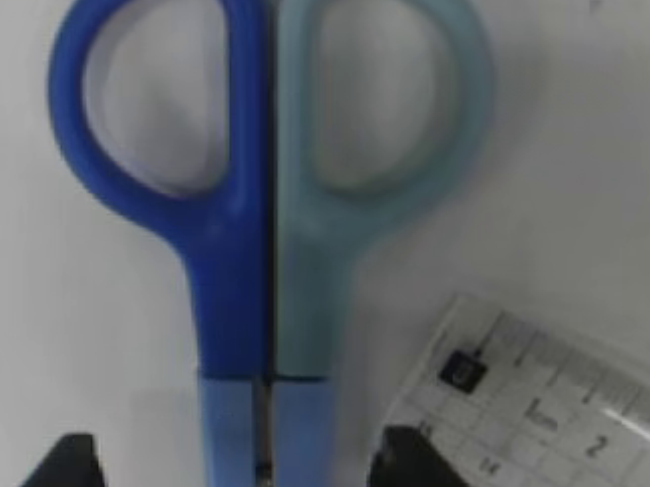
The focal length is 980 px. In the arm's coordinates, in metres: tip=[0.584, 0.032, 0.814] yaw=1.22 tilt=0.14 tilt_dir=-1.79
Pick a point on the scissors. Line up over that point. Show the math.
Scissors: pixel (268, 244)
Spot straight below the gripper: (242, 399)
Gap right in the picture: about 0.003 m
Gap up in the picture: about 0.021 m
Picture right, in the arm's axes = (cos(yaw), sin(yaw)) = (cos(1.22), sin(1.22)) = (0.344, 0.939)
Picture up, in the arm's axes = (-sin(yaw), cos(yaw)) = (-0.939, 0.344)
Move = gap right * picture right + gap up * picture up = 0.003 * (0.344, 0.939) + 0.021 * (-0.939, 0.344) = (-0.019, 0.010) m
Target = tip + move = (0.584, 0.032) + (-0.019, 0.010) = (0.565, 0.042) m
Distance to move = sqrt((-0.019)^2 + 0.010^2) = 0.021 m
Lined up before moving (within 0.02 m)? 0.021 >= 0.02, so no
